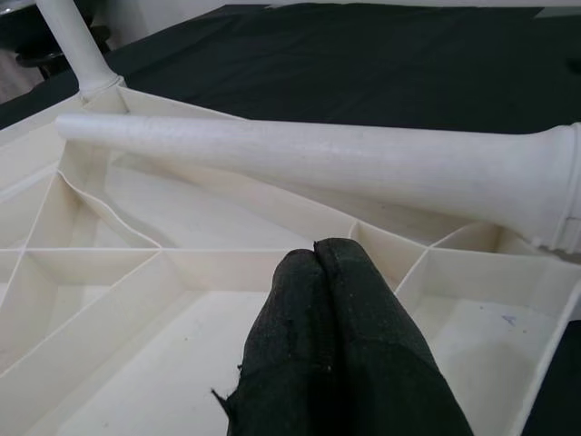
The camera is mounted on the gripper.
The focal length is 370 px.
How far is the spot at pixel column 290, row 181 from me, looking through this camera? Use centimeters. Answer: That's 19.9 centimeters.
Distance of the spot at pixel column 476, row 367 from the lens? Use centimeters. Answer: That's 14.2 centimeters.
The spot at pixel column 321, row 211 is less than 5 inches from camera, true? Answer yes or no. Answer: no
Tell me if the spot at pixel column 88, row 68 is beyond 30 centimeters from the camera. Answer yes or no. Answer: yes
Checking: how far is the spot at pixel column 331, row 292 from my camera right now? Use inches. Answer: 2.9 inches from the camera.
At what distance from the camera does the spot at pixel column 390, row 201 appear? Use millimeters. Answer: Approximately 172 millimeters.
